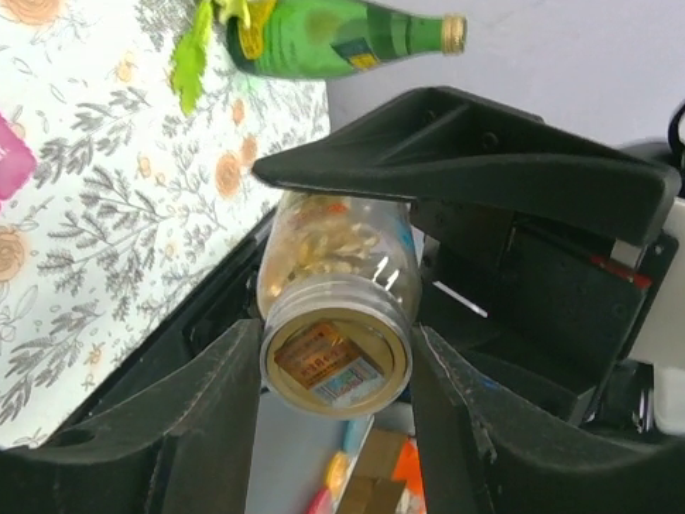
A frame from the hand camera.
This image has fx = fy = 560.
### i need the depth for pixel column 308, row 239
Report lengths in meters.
0.160 meters

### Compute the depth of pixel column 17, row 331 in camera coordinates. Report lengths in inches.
11.7 inches

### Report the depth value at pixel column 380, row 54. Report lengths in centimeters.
42.9 centimeters

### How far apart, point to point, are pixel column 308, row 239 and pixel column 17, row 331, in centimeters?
22.2 centimeters

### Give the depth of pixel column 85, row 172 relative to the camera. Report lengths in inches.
13.0 inches

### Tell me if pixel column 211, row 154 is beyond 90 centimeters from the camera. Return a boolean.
false

